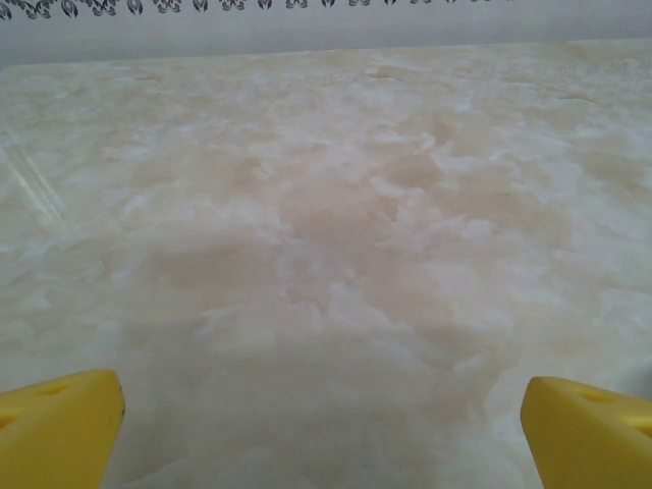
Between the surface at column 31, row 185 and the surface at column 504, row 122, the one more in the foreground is the surface at column 31, row 185.
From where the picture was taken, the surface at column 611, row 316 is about 18.8 cm away.
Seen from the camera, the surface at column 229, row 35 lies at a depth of 39.3 cm.
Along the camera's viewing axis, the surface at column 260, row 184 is 25.8 cm out.
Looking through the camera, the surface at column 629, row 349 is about 17.7 cm away.
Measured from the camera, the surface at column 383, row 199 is 24.7 cm away.
